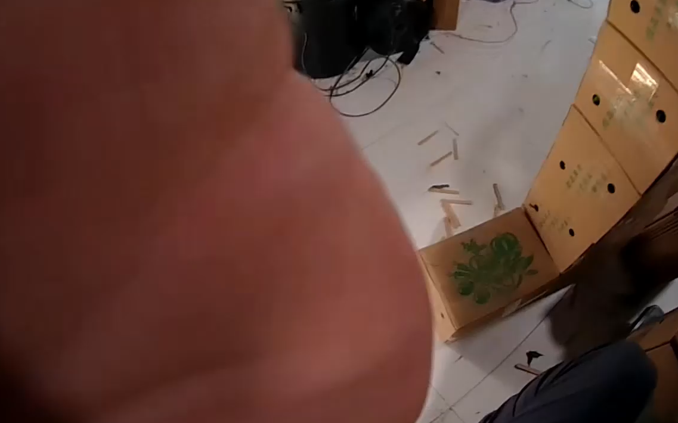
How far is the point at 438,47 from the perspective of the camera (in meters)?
1.392

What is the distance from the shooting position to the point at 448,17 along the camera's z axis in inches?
54.95

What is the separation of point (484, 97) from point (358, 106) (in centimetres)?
47.5

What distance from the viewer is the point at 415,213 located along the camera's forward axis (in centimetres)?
104.7

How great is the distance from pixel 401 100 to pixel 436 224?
50.5 centimetres

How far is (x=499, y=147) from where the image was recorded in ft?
3.643

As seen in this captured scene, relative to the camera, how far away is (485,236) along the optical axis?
80.0 centimetres

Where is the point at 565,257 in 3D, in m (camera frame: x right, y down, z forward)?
(0.491, 0.110, 0.684)

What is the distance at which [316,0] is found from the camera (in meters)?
1.108

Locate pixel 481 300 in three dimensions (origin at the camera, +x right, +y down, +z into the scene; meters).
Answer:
(0.305, 0.196, 0.729)

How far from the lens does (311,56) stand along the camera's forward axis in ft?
4.201

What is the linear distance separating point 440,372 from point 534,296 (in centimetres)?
28.9

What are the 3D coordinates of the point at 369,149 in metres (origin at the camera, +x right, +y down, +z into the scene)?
(0.103, -0.206, 1.212)

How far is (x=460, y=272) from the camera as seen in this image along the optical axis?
0.772m

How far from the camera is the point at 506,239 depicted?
78.2 cm

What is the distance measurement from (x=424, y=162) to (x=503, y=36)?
0.832 metres

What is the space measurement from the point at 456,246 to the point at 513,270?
0.145 m

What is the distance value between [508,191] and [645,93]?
0.690 m
